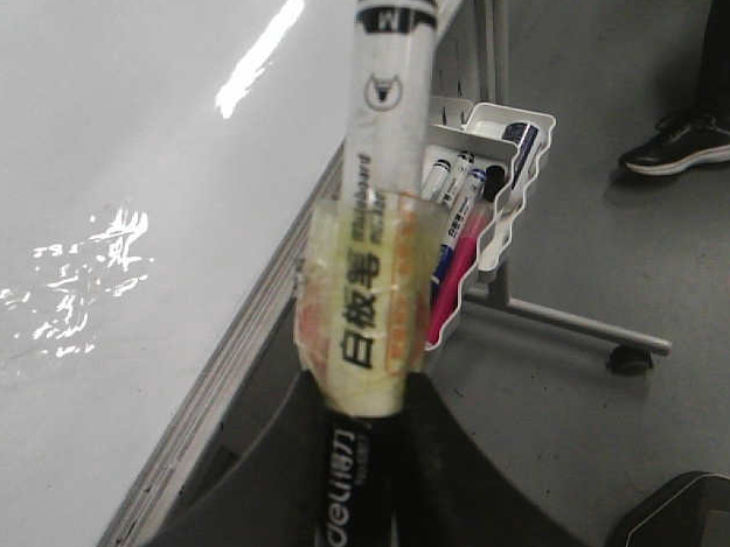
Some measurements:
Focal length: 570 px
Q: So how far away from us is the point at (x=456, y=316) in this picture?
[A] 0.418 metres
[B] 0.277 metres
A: [A]
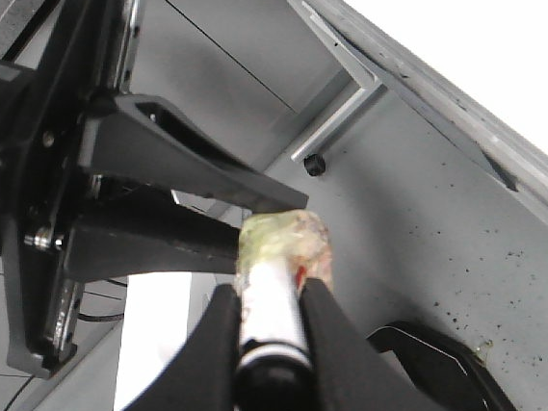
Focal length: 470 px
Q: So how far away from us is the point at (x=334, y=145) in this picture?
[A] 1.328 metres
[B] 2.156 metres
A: [A]
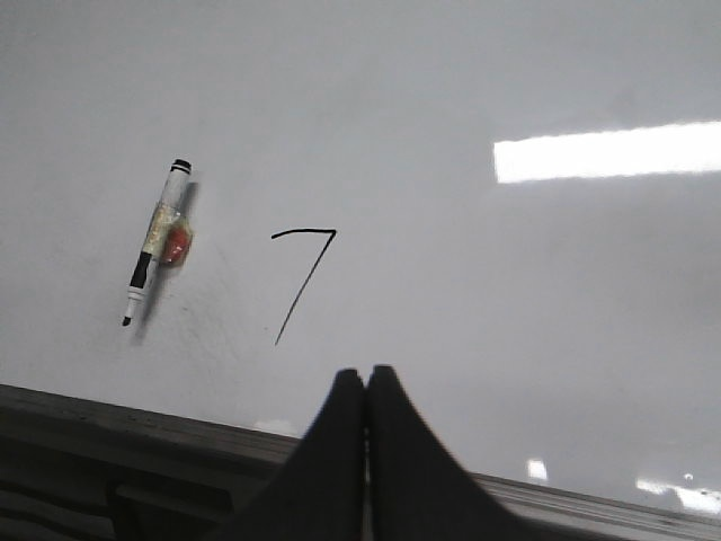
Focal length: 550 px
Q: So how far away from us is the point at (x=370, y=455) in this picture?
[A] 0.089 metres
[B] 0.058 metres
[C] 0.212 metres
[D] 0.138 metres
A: [A]
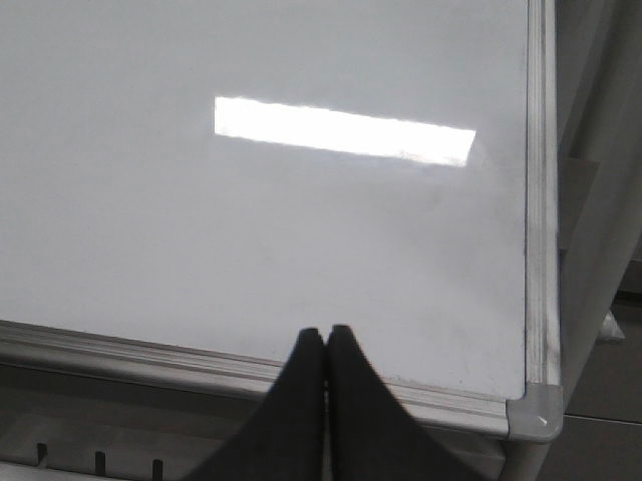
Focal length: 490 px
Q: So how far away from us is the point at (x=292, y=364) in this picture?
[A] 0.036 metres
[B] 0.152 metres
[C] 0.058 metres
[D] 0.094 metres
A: [D]
